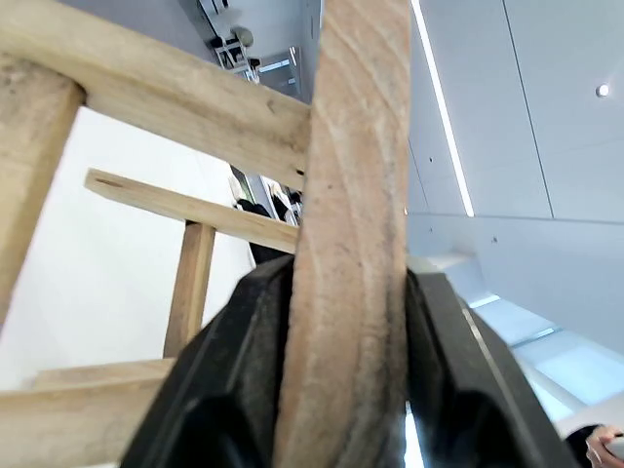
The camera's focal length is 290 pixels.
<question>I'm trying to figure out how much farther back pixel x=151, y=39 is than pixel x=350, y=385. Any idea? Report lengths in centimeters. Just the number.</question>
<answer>2.6</answer>
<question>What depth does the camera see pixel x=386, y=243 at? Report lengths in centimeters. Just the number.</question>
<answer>7.3</answer>
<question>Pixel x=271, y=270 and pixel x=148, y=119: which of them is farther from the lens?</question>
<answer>pixel x=148, y=119</answer>
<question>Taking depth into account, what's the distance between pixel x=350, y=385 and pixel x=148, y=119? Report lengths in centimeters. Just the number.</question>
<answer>10.5</answer>
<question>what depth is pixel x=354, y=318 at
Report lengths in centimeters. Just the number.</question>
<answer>6.8</answer>
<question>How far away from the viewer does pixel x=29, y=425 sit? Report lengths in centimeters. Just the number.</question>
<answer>8.4</answer>
